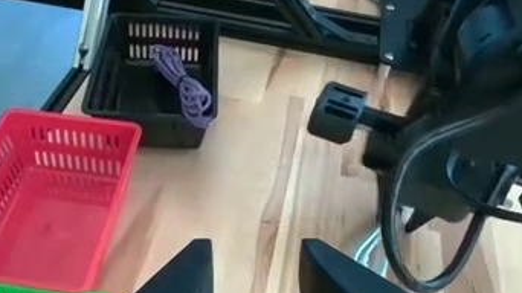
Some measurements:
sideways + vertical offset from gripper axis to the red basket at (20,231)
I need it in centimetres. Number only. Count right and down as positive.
-16.6, 12.4

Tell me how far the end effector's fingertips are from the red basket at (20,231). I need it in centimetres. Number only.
32.8

